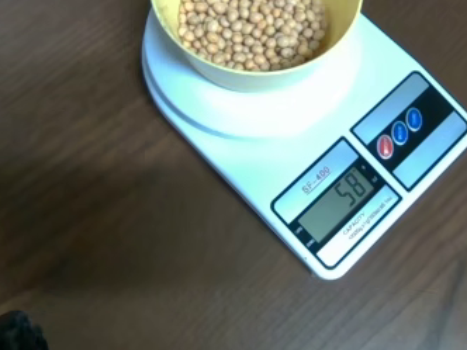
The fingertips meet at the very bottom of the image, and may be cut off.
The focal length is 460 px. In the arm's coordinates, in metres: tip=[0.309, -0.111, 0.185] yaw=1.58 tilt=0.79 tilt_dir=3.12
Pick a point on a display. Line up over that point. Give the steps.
Display: at (346, 194)
Spot straight below the gripper: (248, 341)
Error right in the picture ≈ 0.060 m
Error up in the picture ≈ 0.088 m
Picture right, in the arm's axes = (cos(yaw), sin(yaw)) = (cos(1.58), sin(1.58)) = (-0.009, 1.000)
Picture up, in the arm's axes = (-sin(yaw), cos(yaw)) = (-1.000, -0.009)
Move = error right × picture right + error up × picture up = 0.060 × (-0.009, 1.000) + 0.088 × (-1.000, -0.009) = (-0.089, 0.059) m
Target = tip + move = (0.309, -0.111) + (-0.089, 0.059) = (0.220, -0.052) m
Distance to move = √((-0.089)² + 0.059²) = 0.107 m
Lined up to begin with (within 0.02 m)? 0.107 ≥ 0.02, so no
